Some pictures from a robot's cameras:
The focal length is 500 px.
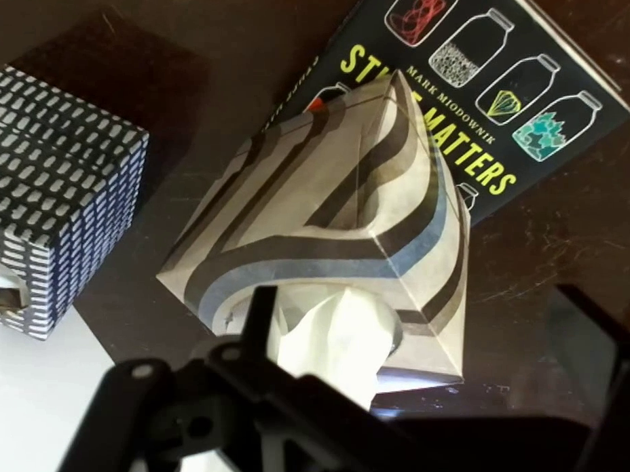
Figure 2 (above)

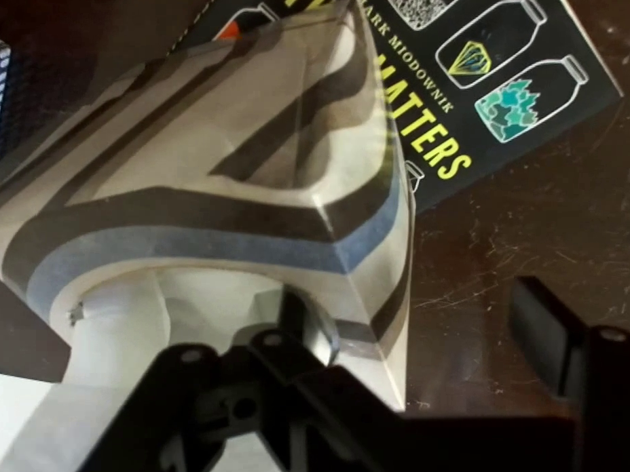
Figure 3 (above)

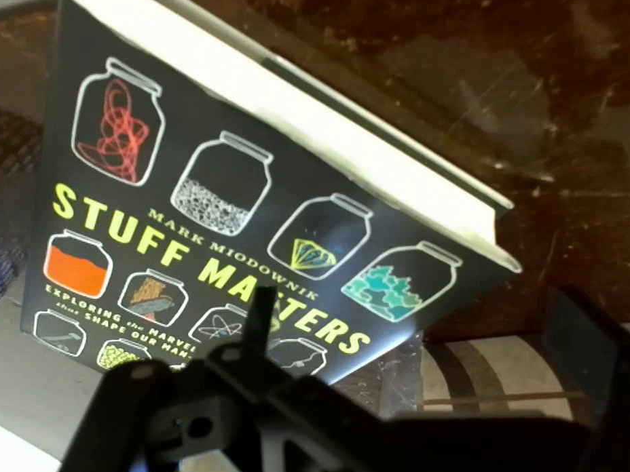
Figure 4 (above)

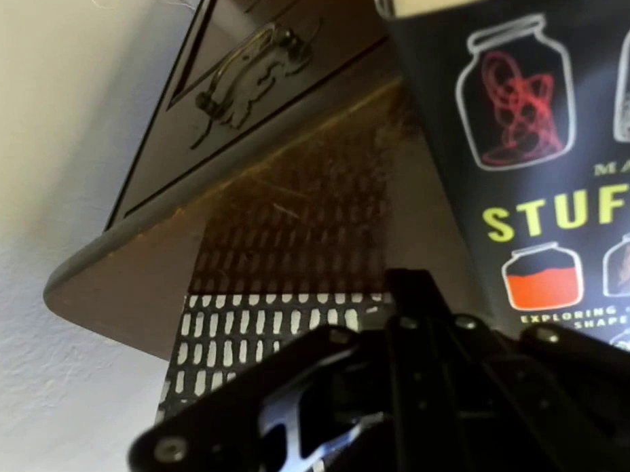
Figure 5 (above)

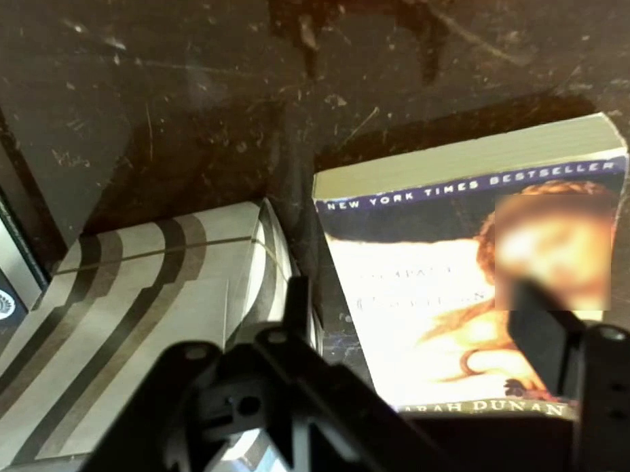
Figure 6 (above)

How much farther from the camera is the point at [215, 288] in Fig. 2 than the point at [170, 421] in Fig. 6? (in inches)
5.7 inches.
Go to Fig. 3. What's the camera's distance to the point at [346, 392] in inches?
3.6 inches.
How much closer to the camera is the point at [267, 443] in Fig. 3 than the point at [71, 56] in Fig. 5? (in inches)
22.0 inches.
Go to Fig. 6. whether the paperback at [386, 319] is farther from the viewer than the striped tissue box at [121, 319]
Yes.
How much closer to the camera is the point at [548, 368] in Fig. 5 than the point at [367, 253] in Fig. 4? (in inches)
2.0 inches.
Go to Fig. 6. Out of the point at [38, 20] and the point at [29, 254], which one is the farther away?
The point at [29, 254].
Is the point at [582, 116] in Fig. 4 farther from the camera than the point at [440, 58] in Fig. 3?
No.
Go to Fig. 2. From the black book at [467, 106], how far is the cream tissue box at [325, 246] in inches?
5.3 inches.
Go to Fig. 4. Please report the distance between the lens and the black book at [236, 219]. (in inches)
6.6 inches.
